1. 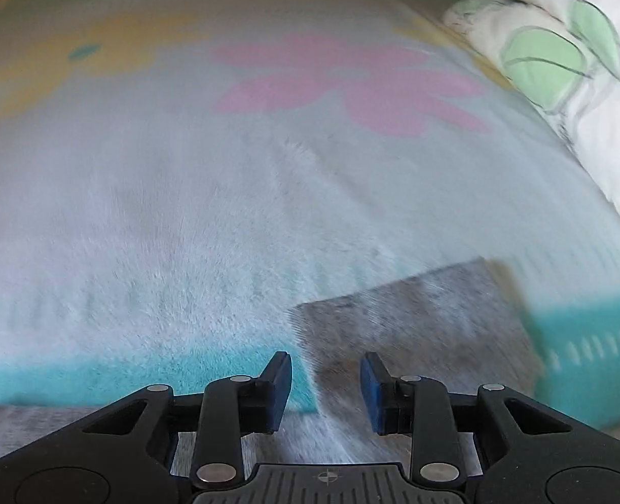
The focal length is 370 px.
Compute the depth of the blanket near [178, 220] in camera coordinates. approx. 24.4 centimeters
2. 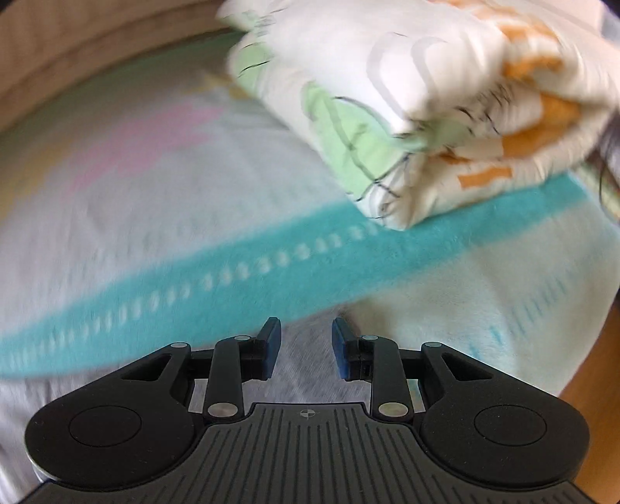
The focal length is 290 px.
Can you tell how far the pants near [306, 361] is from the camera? approx. 23.2 centimeters
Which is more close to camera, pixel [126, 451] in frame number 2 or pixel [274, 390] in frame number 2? pixel [126, 451] in frame number 2
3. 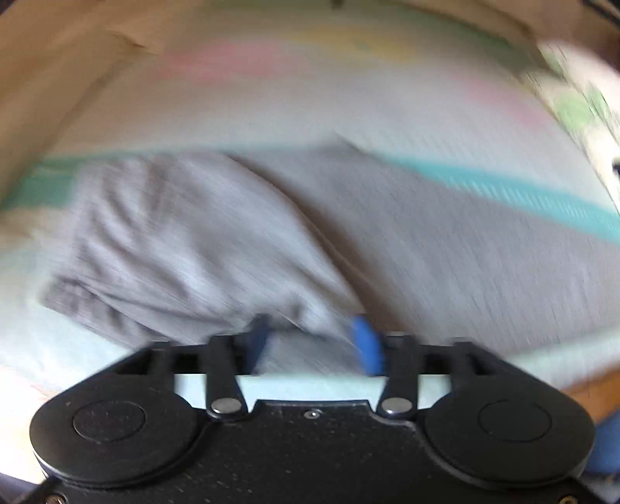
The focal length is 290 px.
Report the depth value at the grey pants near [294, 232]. approx. 23.6 centimeters
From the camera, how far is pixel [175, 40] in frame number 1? approx. 42.8 centimeters
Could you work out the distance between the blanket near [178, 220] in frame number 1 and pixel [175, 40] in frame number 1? approx. 33.4 centimeters
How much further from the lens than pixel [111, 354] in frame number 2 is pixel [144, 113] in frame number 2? approx. 31.9 centimeters
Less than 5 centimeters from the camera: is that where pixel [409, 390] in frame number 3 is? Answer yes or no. no
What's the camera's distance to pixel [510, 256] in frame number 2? approx. 30.7 centimeters
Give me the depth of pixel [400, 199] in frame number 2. approx. 28.2 centimeters
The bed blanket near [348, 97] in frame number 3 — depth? approx. 40.1 centimeters
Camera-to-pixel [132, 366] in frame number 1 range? approx. 18.5 centimeters
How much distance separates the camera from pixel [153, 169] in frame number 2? approx. 40.3 centimeters
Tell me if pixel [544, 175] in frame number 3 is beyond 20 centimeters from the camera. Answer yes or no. yes
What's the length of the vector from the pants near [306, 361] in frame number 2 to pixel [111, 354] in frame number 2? approx. 19.9 centimeters
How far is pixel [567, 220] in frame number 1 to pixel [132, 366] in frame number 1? approx. 37.4 centimeters
